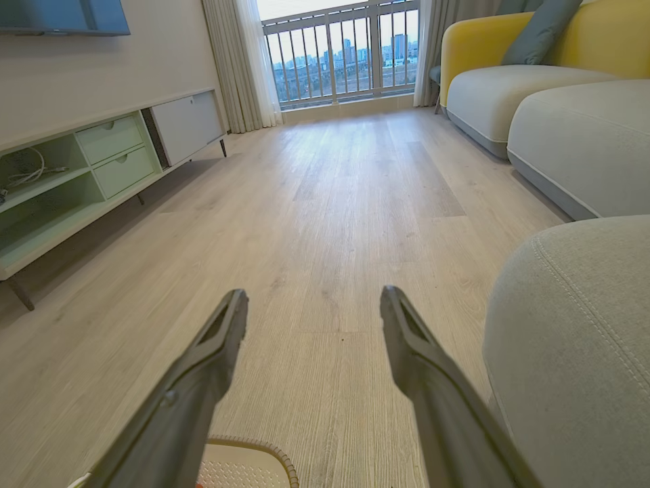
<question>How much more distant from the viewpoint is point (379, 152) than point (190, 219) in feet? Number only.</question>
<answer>1.9</answer>
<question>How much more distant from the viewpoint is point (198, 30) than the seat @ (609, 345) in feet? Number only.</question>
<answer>8.7</answer>
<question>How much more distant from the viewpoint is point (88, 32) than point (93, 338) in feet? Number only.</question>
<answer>2.3</answer>
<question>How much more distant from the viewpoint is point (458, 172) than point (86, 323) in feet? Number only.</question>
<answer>2.3</answer>
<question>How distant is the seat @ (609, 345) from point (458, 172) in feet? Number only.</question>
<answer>5.0</answer>
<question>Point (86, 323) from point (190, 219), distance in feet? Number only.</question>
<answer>2.4</answer>
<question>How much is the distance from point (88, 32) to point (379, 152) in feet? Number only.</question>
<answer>5.7</answer>
